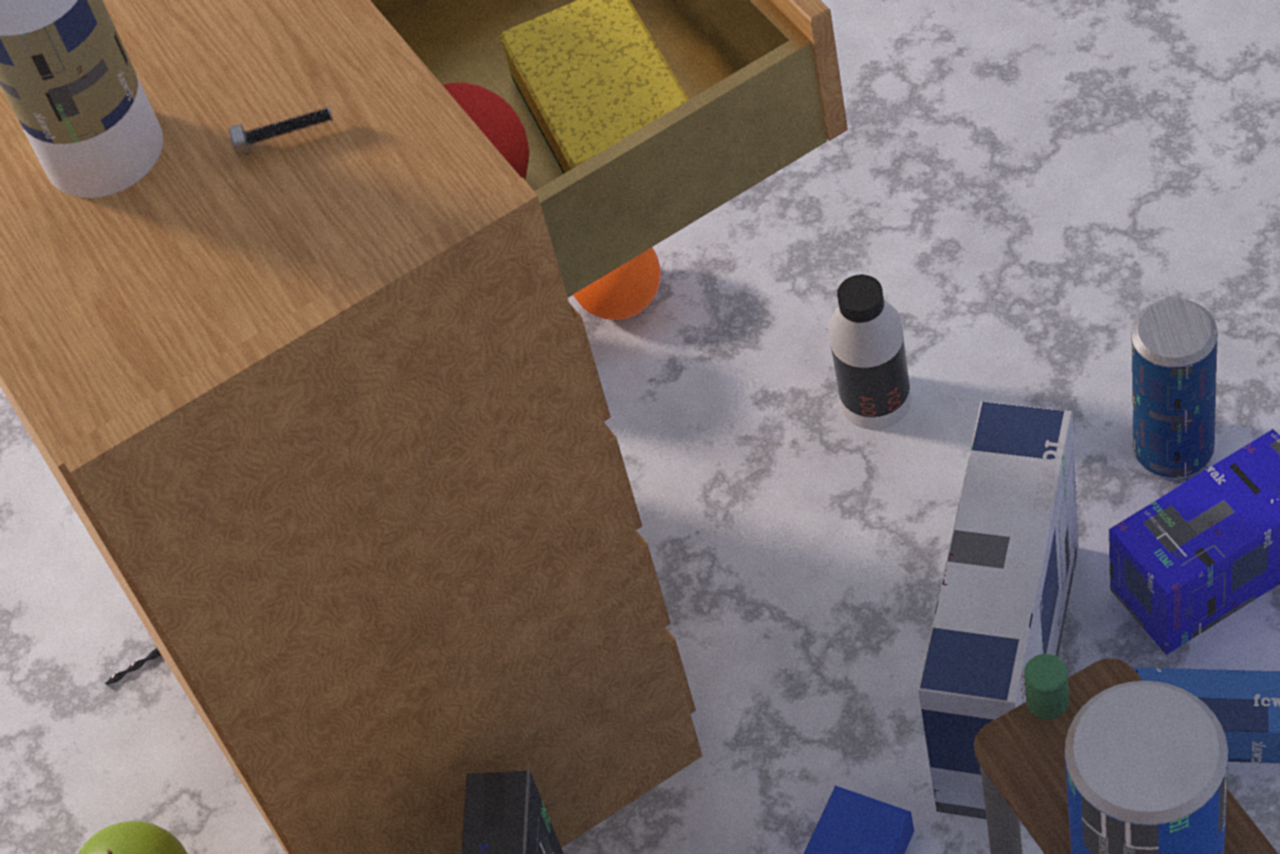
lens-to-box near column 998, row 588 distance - 1.57 m
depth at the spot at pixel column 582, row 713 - 1.60 m
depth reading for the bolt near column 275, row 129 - 1.30 m
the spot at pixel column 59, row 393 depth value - 1.24 m
